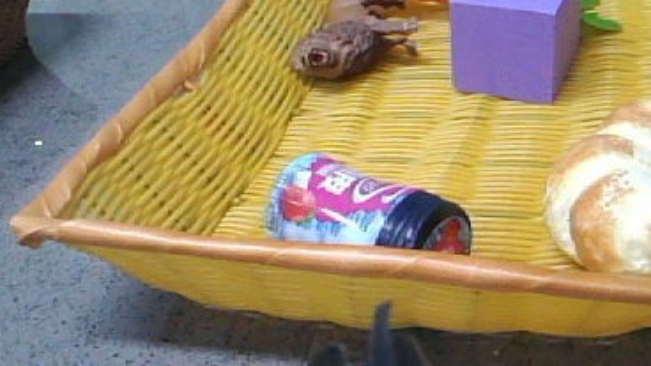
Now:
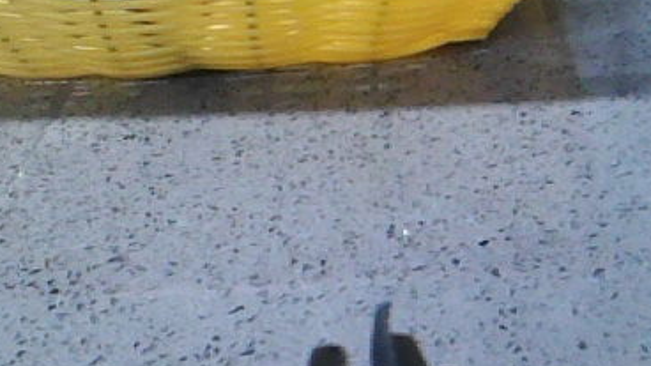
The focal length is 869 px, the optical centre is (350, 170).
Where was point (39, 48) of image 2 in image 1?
[299, 307]
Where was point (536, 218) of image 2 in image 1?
out of view
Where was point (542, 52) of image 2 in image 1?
out of view
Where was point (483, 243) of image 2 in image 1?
out of view
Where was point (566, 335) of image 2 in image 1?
out of view
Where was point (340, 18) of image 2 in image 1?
[549, 319]
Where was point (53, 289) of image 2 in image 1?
out of view
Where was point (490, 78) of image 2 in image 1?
out of view
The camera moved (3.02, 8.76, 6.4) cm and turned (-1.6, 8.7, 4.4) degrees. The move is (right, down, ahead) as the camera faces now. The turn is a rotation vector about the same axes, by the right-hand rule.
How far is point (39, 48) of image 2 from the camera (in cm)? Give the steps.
Match in image 1: (299, 307)
Lens distortion: small
Without the rotation = (299, 307) rotated by (1.6, -8.7, -4.4) degrees = (175, 293)
Shift in y = 293 − 48 = 245 px
Pixels from centre = 293 − 170 = 123 px
Depth = (focal length × move down − pixels from centre × move ahead) ÷ shift = (869 × 8.76 − 123 × 6.4) ÷ 245 = (7612.44 − 787.2) ÷ 245 = 6825.24 ÷ 245 = 27.9 cm
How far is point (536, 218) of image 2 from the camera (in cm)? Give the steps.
Match in image 1: out of view, so can't triangulate
Depth ≈ 22.4 cm
